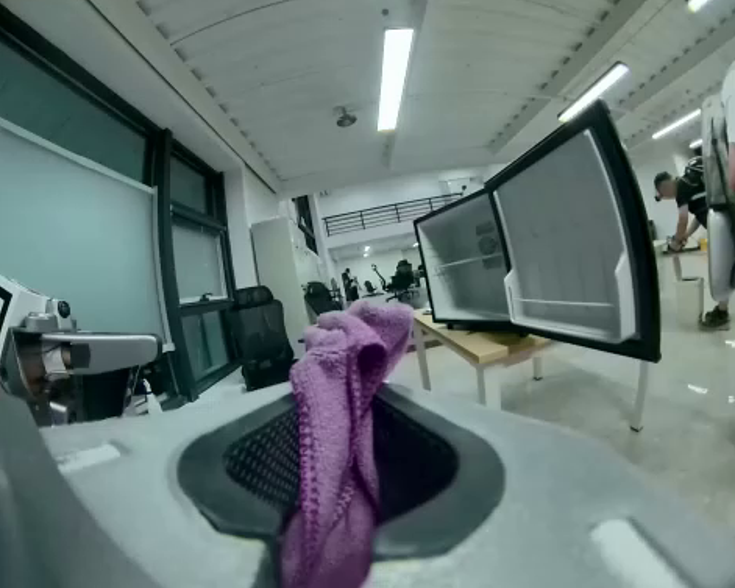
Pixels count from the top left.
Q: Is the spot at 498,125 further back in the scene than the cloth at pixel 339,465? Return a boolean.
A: true
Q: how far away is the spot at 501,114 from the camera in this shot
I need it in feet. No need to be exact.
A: about 8 feet
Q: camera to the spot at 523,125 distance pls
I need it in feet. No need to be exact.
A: about 8 feet
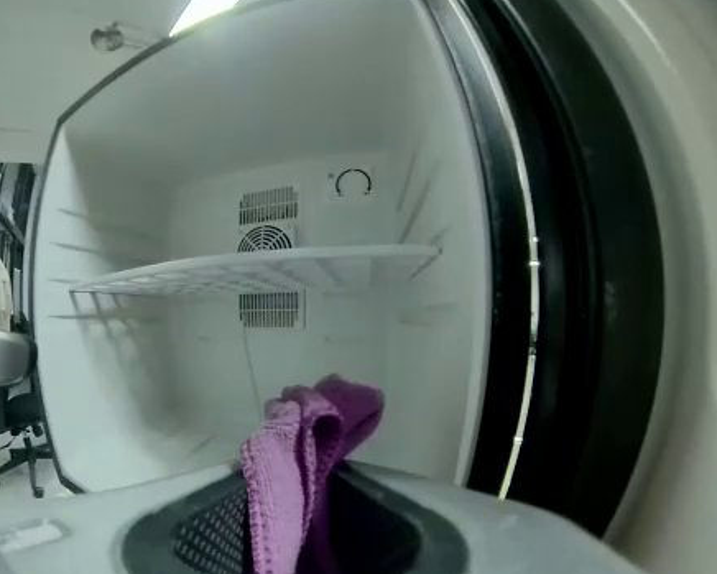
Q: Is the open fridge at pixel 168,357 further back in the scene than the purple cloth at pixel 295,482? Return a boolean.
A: true
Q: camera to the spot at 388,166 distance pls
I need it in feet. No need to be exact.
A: about 1 foot
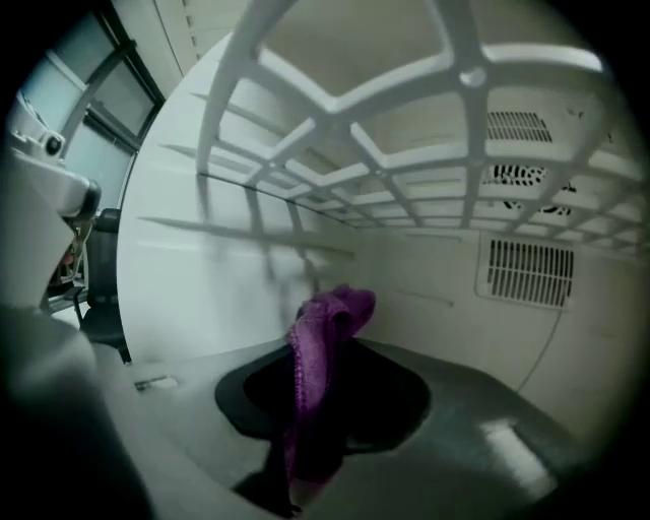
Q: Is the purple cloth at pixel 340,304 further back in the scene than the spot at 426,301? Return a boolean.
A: false
